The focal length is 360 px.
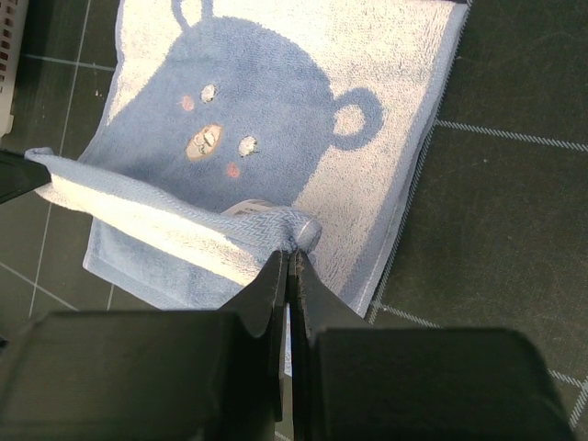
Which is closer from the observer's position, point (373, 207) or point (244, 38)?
point (373, 207)

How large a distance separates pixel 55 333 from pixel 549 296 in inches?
8.13

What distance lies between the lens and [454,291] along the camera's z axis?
193mm

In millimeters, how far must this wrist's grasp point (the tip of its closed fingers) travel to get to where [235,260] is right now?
28

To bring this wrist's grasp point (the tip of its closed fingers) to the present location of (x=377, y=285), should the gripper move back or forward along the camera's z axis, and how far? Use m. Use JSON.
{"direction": "forward", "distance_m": 0.061}

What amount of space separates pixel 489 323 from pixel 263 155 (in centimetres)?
16.2

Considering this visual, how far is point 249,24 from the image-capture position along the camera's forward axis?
237 mm

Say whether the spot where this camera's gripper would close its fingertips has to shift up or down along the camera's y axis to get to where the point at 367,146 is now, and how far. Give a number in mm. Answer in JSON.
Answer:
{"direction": "up", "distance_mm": 60}

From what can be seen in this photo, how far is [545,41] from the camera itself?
0.176 metres

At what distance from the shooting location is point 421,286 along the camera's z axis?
0.201 m

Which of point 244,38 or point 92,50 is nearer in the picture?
point 244,38

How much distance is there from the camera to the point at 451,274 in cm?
19.4

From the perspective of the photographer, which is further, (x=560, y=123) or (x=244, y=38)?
(x=244, y=38)

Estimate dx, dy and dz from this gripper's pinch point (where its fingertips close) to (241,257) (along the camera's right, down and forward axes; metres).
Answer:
(-0.021, -0.001, 0.010)

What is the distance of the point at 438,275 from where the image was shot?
19.7 centimetres

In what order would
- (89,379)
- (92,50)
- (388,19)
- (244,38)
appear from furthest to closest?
(92,50) → (244,38) → (388,19) → (89,379)

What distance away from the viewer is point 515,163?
0.182 m

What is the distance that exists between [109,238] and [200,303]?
10.6 cm

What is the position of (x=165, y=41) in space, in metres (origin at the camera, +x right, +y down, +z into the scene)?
(-0.099, -0.135, 0.271)

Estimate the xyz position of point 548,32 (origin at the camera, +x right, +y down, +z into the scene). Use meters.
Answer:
(0.125, -0.093, 0.176)

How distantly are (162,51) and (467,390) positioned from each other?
30.7 cm

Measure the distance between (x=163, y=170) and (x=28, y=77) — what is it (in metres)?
0.224

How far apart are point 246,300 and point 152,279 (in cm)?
21.5

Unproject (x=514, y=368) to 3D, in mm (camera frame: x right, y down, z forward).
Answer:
(19, 13, 31)

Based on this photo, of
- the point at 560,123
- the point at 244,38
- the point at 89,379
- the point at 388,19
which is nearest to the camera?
the point at 89,379

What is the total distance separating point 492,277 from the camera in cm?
18.6

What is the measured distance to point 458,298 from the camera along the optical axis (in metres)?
0.192
